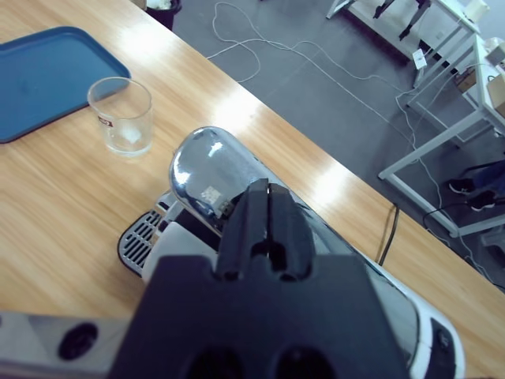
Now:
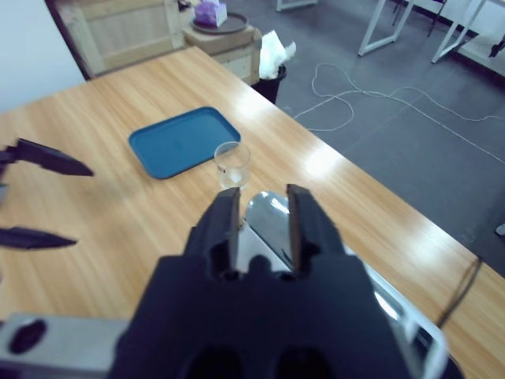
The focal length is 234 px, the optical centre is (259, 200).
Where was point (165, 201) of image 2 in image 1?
[10, 181]
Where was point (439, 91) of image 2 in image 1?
[333, 48]
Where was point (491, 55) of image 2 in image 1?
[374, 16]
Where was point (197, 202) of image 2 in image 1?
[71, 176]
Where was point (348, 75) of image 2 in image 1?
[250, 20]
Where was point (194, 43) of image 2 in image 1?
out of view
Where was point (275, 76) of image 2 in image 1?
[167, 7]
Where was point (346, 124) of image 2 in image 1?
[253, 76]
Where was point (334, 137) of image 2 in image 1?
hidden
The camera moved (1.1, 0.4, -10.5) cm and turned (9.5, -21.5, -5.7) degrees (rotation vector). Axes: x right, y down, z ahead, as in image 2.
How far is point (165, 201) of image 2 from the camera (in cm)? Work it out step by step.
In image 1: (10, 181)
Lens distortion: too large to triangulate
Depth by eye ≈ 47.2 cm
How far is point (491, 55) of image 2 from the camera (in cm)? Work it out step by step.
In image 1: (374, 16)
Lens distortion: too large to triangulate
Depth by eye ≈ 255.7 cm
